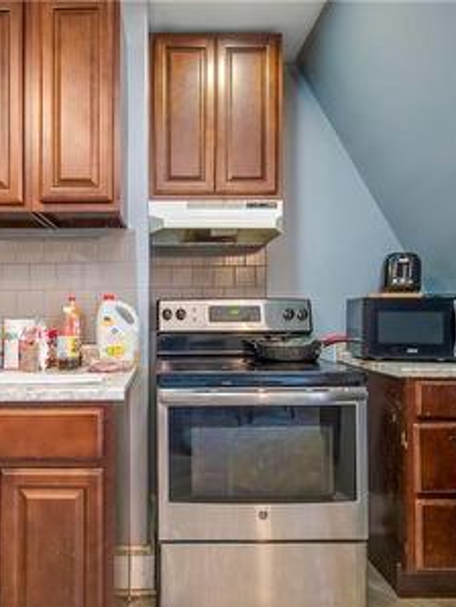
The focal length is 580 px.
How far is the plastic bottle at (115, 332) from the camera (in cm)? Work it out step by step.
Opposite edges: (115, 295), (110, 361)
Actual size ≈ 24.9 cm
Size in pixels = √((115 − 110)² + (361 − 295)²) = 66 px
Depth = focal length × actual size ÷ size in pixels = 580 × 24.9 ÷ 66 = 218.8 cm
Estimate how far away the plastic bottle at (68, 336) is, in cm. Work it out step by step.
Opposite edges: (70, 296), (67, 369)
Actual size ≈ 26.9 cm
Size in pixels = √((70 − 67)² + (369 − 296)²) = 73 px
Depth = focal length × actual size ÷ size in pixels = 580 × 26.9 ÷ 73 = 213.7 cm
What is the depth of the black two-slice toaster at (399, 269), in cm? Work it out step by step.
Opposite edges: (401, 251), (401, 292)
Actual size ≈ 18.4 cm
Size in pixels = 292 − 251 = 41 px
Depth = focal length × actual size ÷ size in pixels = 580 × 18.4 ÷ 41 = 260.3 cm
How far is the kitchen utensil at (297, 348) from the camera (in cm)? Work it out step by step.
Opposite edges: (247, 343), (336, 343)
Actual size ≈ 35.8 cm
Size in pixels = 336 − 247 = 89 px
Depth = focal length × actual size ÷ size in pixels = 580 × 35.8 ÷ 89 = 233.3 cm
